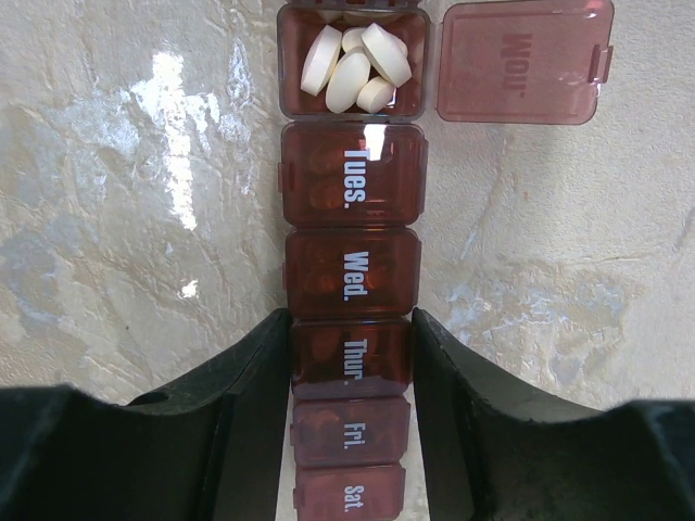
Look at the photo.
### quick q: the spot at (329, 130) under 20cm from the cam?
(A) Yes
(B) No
A

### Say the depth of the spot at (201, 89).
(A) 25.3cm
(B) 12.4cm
B

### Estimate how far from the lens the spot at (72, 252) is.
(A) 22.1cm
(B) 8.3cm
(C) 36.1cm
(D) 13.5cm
D

